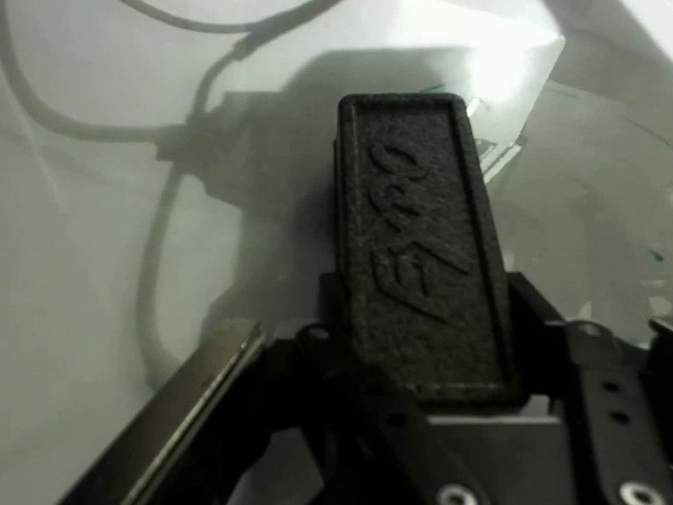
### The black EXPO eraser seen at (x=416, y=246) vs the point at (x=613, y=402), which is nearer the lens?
the point at (x=613, y=402)

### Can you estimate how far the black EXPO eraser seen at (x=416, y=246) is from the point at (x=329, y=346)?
5.0cm

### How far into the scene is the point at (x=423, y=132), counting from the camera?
17.4cm

